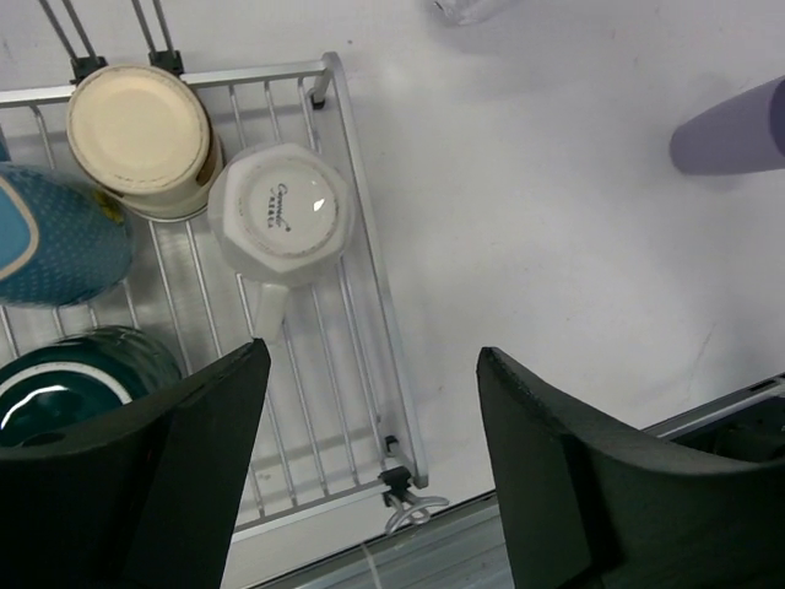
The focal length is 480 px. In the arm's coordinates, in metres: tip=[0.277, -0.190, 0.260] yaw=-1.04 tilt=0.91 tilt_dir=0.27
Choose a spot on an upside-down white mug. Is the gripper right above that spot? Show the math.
Upside-down white mug: pixel (280, 209)
Going straight down, the gripper lands at: (287, 314)
Error right in the image ~ -0.020 m
Error up in the image ~ 0.058 m
Image right, in the arm's axes = (cos(yaw), sin(yaw)) = (cos(-1.04), sin(-1.04)) = (0.506, -0.862)
Image up, in the arm's axes = (-sin(yaw), cos(yaw)) = (0.862, 0.506)
Move = error right * image right + error up * image up = -0.020 * (0.506, -0.862) + 0.058 * (0.862, 0.506) = (0.040, 0.047) m
Goal = tip + move = (0.277, -0.190) + (0.040, 0.047) = (0.317, -0.143) m
Length of the move = sqrt(0.040**2 + 0.047**2) = 0.062 m
Lined up (within 0.02 m)? 0.062 >= 0.02, so no
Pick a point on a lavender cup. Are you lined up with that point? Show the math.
Lavender cup: pixel (736, 129)
Going straight down, the gripper lands at: (287, 314)
Error right in the image ~ 0.375 m
Error up in the image ~ 0.166 m
Image right, in the arm's axes = (cos(yaw), sin(yaw)) = (cos(-1.04), sin(-1.04)) = (0.506, -0.862)
Image up, in the arm's axes = (-sin(yaw), cos(yaw)) = (0.862, 0.506)
Move = error right * image right + error up * image up = 0.375 * (0.506, -0.862) + 0.166 * (0.862, 0.506) = (0.333, -0.239) m
Goal = tip + move = (0.277, -0.190) + (0.333, -0.239) = (0.610, -0.429) m
Length of the move = sqrt(0.333**2 + (-0.239)**2) = 0.410 m
Lined up (within 0.02 m)? 0.410 >= 0.02, so no
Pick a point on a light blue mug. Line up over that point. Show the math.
Light blue mug: pixel (49, 233)
Going straight down, the gripper lands at: (287, 314)
Error right in the image ~ -0.122 m
Error up in the image ~ 0.044 m
Image right, in the arm's axes = (cos(yaw), sin(yaw)) = (cos(-1.04), sin(-1.04)) = (0.506, -0.862)
Image up, in the arm's axes = (-sin(yaw), cos(yaw)) = (0.862, 0.506)
Move = error right * image right + error up * image up = -0.122 * (0.506, -0.862) + 0.044 * (0.862, 0.506) = (-0.024, 0.127) m
Goal = tip + move = (0.277, -0.190) + (-0.024, 0.127) = (0.253, -0.063) m
Length of the move = sqrt((-0.024)**2 + 0.127**2) = 0.129 m
Lined up to begin with (within 0.02 m)? 0.129 >= 0.02, so no
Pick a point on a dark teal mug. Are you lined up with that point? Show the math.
Dark teal mug: pixel (61, 381)
Going straight down, the gripper lands at: (287, 314)
Error right in the image ~ -0.121 m
Error up in the image ~ -0.026 m
Image right, in the arm's axes = (cos(yaw), sin(yaw)) = (cos(-1.04), sin(-1.04)) = (0.506, -0.862)
Image up, in the arm's axes = (-sin(yaw), cos(yaw)) = (0.862, 0.506)
Move = error right * image right + error up * image up = -0.121 * (0.506, -0.862) + (-0.026) * (0.862, 0.506) = (-0.084, 0.091) m
Goal = tip + move = (0.277, -0.190) + (-0.084, 0.091) = (0.193, -0.099) m
Length of the move = sqrt((-0.084)**2 + 0.091**2) = 0.124 m
Lined up (within 0.02 m)? 0.124 >= 0.02, so no
